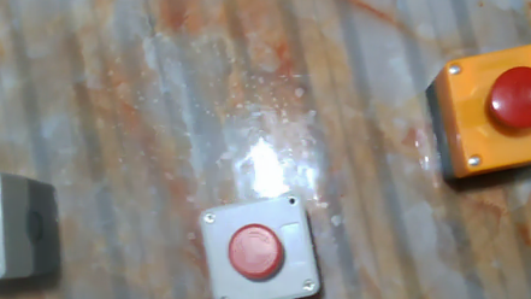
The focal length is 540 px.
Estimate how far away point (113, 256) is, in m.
0.444
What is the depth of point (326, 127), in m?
0.442
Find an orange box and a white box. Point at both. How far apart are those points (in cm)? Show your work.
Orange box: pixel (500, 118), depth: about 35.3 cm
White box: pixel (7, 205), depth: about 37.6 cm
Offset across the image: about 33.4 cm
Depth offset = 37.6 - 35.3 = 2.3 cm
Total distance = sqrt(offset across the image^2 + depth offset^2) = sqrt(33.4^2 + 2.3^2) = 33.5 cm
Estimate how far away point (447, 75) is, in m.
0.378
